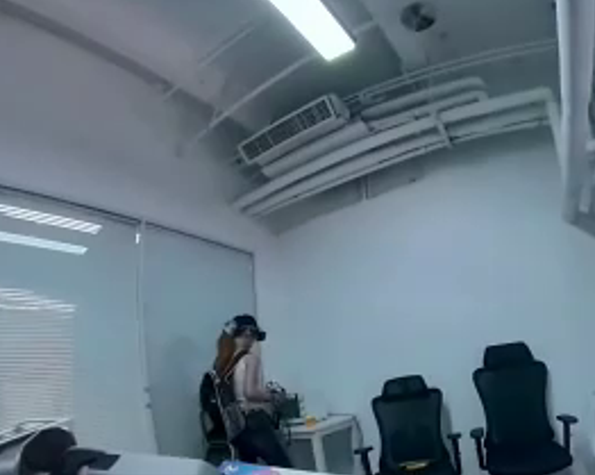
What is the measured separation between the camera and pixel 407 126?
2531 millimetres

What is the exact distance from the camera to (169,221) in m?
3.03

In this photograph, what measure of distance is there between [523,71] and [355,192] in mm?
1725

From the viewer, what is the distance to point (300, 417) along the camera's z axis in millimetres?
2518

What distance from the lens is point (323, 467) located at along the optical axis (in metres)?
2.09

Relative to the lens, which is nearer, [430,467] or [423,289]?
[430,467]

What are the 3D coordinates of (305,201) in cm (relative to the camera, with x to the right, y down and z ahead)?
(7.5, -35.9, 369.7)

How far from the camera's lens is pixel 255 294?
3498 mm

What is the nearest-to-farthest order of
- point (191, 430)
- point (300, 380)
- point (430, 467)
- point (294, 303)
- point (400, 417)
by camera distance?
point (430, 467) → point (400, 417) → point (191, 430) → point (300, 380) → point (294, 303)

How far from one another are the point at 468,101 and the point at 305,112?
1.16m

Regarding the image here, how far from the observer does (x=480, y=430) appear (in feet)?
5.15

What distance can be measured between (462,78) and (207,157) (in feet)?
7.54

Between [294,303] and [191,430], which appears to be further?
[294,303]

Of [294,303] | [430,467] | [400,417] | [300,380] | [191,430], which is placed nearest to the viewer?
[430,467]

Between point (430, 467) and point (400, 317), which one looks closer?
point (430, 467)

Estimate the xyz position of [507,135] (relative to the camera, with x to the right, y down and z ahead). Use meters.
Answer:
(1.557, -0.932, 2.508)

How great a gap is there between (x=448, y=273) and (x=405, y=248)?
0.44m

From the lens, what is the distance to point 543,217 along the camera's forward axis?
2.10 meters

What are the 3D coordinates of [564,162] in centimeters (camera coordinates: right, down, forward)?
(127.3, -49.3, 146.4)

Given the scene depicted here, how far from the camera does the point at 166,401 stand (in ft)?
8.00

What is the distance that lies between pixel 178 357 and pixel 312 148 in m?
1.87

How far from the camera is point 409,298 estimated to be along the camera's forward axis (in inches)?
101.09

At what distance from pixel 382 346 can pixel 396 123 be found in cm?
171.0
